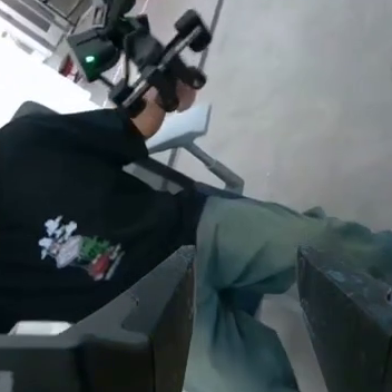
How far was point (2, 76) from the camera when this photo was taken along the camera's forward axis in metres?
2.686

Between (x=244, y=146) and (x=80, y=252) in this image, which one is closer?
(x=80, y=252)

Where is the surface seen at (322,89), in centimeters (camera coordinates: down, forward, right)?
(-53.0, 176.4, 63.1)

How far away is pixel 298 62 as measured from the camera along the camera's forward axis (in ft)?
6.550

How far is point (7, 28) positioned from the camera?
482.7 centimetres

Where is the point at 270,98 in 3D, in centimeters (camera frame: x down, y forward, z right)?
(-56.0, 205.7, 42.8)

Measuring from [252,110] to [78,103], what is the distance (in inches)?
61.94

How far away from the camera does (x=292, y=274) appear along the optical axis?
614mm

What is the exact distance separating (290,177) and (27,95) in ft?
7.010

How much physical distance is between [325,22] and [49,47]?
14.021 ft

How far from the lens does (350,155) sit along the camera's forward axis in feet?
4.821

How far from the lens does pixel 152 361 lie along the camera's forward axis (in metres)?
0.061

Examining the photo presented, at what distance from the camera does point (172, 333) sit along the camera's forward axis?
7.4 cm

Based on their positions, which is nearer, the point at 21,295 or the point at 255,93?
the point at 21,295

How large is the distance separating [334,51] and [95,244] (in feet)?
5.608

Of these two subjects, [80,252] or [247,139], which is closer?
[80,252]

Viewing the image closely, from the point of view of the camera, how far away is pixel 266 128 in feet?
6.437
